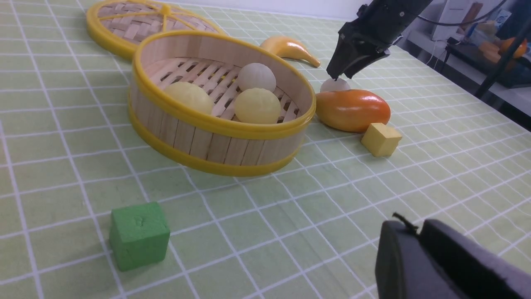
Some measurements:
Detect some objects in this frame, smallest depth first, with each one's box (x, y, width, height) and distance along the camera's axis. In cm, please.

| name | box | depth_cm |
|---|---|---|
| green block | [109, 202, 61, 69] | 27.3 |
| round wooden basket | [129, 31, 187, 145] | 37.7 |
| white egg | [164, 82, 50, 33] | 39.4 |
| white egg | [234, 88, 47, 36] | 42.9 |
| white egg | [236, 63, 40, 29] | 48.1 |
| yellow block | [361, 123, 41, 34] | 52.1 |
| orange squash | [316, 89, 75, 44] | 53.3 |
| round wooden basket | [87, 0, 138, 60] | 54.5 |
| yellow banana | [260, 36, 61, 31] | 67.7 |

